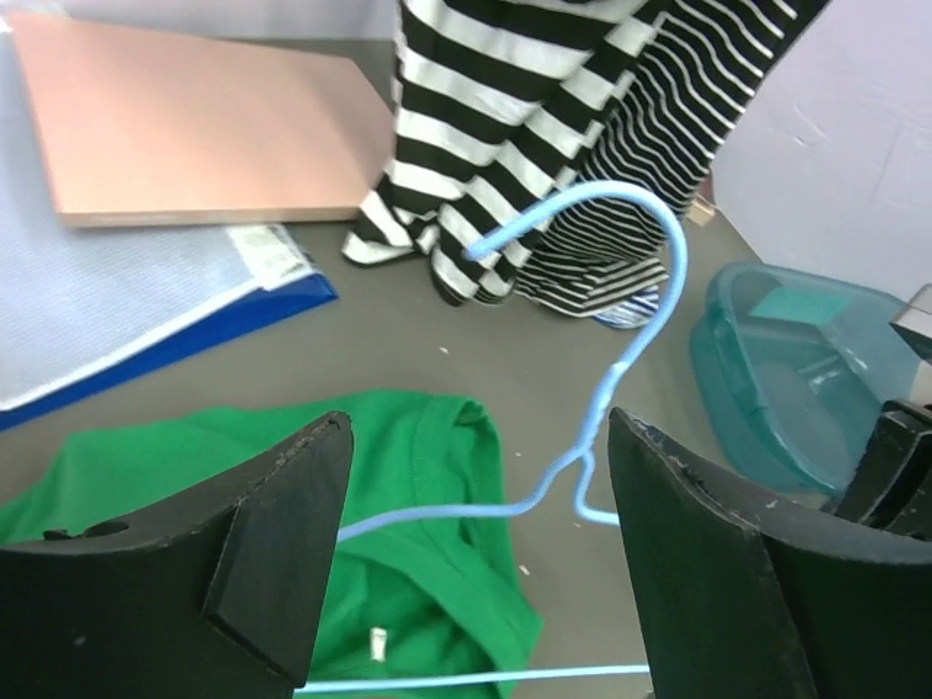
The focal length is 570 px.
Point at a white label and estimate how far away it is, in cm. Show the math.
Pixel: (267, 248)
Edge pixels: (246, 265), (290, 237)
Span in the image = √((290 − 246)² + (265 − 237)²) = 52 px
Real span ≈ 4.3 cm
Depth = focal length × real span ÷ span in the image = 570 × 4.3 ÷ 52 = 47.1 cm
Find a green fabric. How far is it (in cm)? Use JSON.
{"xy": [434, 583], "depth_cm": 34.2}
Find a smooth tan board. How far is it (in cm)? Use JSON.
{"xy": [163, 127], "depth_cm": 44.2}
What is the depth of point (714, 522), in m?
0.081
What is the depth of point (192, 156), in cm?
43.8
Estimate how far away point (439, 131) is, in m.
0.441
